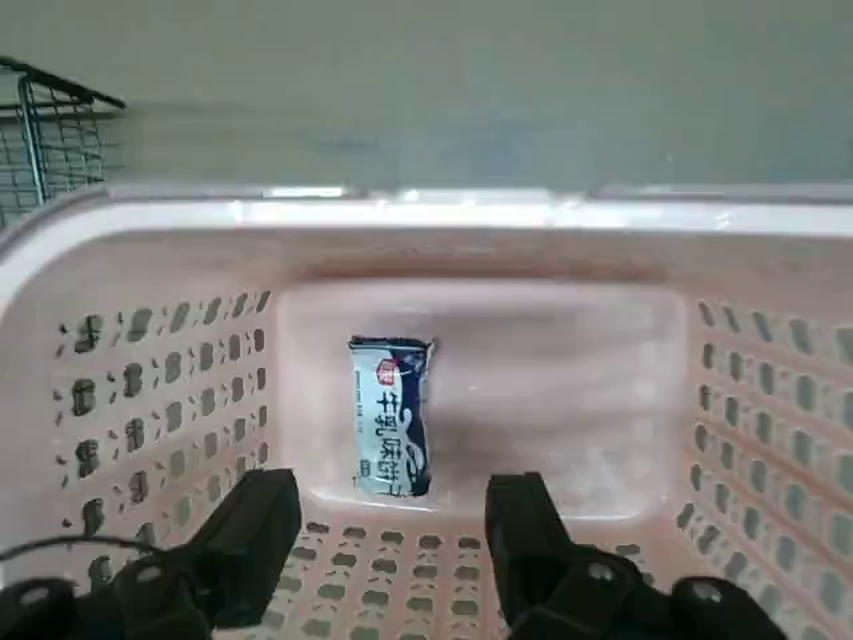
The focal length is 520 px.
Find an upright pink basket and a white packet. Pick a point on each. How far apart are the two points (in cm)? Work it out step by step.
Upright pink basket: pixel (559, 402), depth ≈ 29.6 cm
White packet: pixel (393, 418), depth ≈ 28.3 cm
Offset in the image plane ≈ 9.4 cm
Depth offset = 29.6 - 28.3 = 1.3 cm
Distance = √(offset in the image plane² + depth offset²) = √(9.4² + 1.3²) = 9.5 cm
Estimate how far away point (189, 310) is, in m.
0.220
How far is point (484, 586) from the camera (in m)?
0.261
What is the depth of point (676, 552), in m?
0.268
